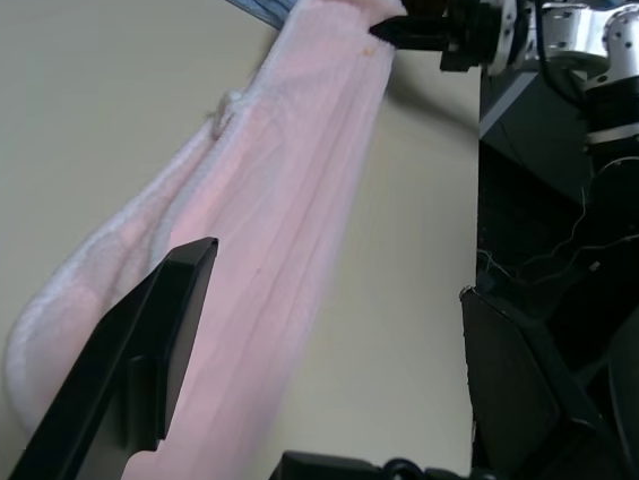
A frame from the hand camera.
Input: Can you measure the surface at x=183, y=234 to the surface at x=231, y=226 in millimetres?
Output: 29mm.
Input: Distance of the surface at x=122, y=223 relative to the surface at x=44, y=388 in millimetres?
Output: 89mm.
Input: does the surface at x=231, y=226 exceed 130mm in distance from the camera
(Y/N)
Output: Y.
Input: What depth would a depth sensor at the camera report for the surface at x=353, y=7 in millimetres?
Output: 446mm.
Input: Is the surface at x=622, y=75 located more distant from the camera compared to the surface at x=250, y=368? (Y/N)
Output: Y.
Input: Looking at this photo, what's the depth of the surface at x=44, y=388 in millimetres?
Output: 176mm.
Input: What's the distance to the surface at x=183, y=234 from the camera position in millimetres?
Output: 247mm.
